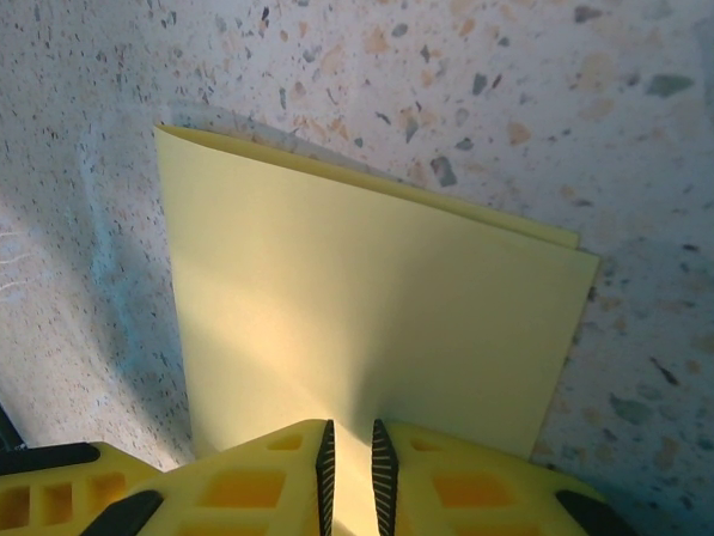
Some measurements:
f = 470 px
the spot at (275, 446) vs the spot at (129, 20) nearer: the spot at (275, 446)
